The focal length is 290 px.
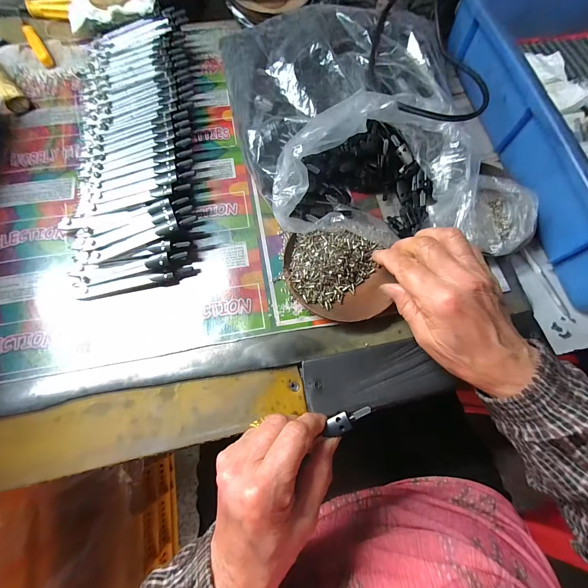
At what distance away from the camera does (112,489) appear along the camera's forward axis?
1.712 ft

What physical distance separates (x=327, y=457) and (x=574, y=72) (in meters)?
0.590

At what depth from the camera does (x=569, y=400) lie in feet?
0.631

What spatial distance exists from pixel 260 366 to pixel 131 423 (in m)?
0.117

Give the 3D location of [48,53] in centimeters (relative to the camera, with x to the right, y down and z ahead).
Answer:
(-32.0, -31.3, 37.3)

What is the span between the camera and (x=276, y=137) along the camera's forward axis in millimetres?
281

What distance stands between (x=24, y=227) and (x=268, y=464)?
1.108ft

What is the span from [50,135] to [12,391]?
28.9cm

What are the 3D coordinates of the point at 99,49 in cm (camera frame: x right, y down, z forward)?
(-24.9, -31.3, 36.6)

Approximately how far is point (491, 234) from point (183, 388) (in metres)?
0.325

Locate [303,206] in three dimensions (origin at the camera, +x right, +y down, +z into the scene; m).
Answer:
(0.009, -0.089, 0.290)

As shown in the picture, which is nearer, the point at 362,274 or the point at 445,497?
the point at 362,274

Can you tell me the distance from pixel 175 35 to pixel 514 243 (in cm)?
46.5

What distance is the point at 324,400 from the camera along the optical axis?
245 mm

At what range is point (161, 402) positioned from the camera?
0.816 feet

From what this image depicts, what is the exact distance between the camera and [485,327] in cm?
19.9

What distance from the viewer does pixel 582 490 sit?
19.6 centimetres

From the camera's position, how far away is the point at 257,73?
31.4cm

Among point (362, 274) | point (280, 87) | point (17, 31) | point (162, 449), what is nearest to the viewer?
point (162, 449)

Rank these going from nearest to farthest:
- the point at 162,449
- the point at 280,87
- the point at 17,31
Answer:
the point at 162,449 → the point at 280,87 → the point at 17,31

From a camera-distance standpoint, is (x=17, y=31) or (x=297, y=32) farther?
(x=17, y=31)

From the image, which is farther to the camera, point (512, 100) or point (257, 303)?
point (512, 100)

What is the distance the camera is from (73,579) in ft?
1.372
